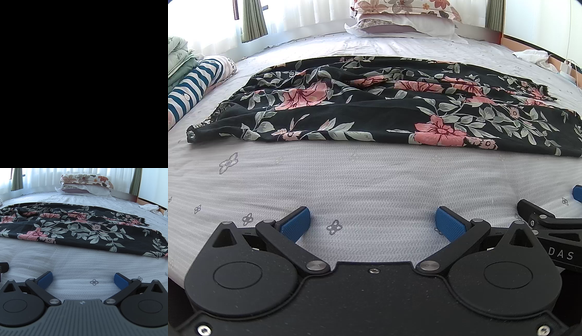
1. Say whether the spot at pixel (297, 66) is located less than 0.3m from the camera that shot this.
No.
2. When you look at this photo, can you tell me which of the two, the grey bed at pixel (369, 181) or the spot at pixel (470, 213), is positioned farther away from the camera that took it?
Probably the grey bed at pixel (369, 181).
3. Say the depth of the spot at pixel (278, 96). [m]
Somewhere near 0.317m.
